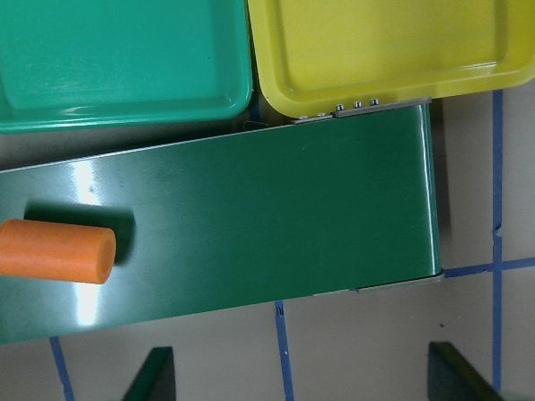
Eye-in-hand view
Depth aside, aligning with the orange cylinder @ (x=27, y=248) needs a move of 8 inches left and 0 inches up.
